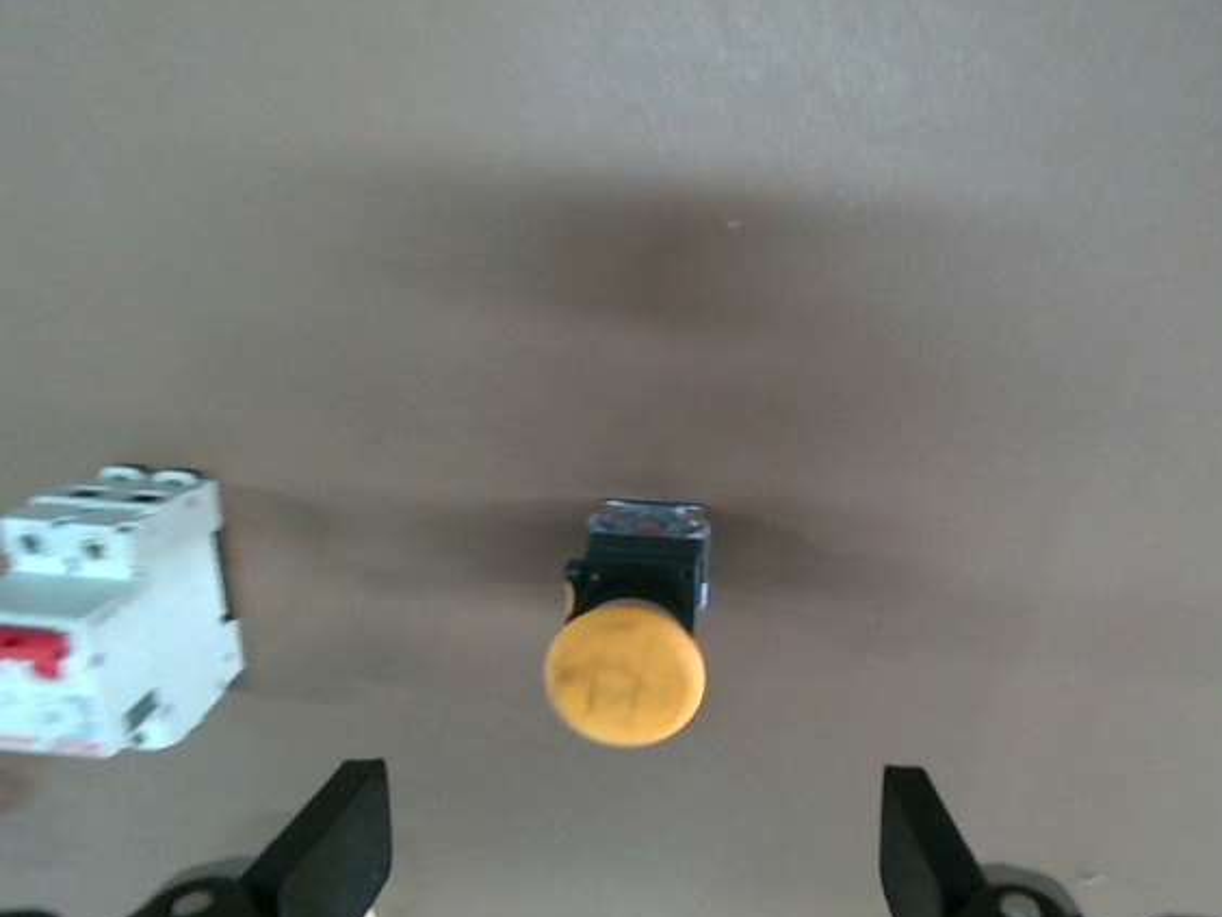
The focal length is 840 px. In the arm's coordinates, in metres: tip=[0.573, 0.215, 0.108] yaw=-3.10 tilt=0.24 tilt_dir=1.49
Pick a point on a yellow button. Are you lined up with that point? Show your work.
Yellow button: at (622, 668)
Where the gripper would land: (655, 683)
Gap right in the image ≈ -0.008 m
Gap up in the image ≈ 0.004 m
Image right, in the arm's axes = (cos(yaw), sin(yaw)) = (cos(-3.10), sin(-3.10)) = (-0.999, -0.042)
Image up, in the arm's axes = (-sin(yaw), cos(yaw)) = (0.042, -0.999)
Move = gap right · image right + gap up · image up = -0.008 · (-0.999, -0.042) + 0.004 · (0.042, -0.999) = (0.008, -0.004) m
Target = tip + move = (0.573, 0.215) + (0.008, -0.004) = (0.581, 0.211) m
Length of the move = √(0.008² + (-0.004)²) = 0.009 m
Lined up (within 0.02 m)? 0.009 < 0.02, so yes
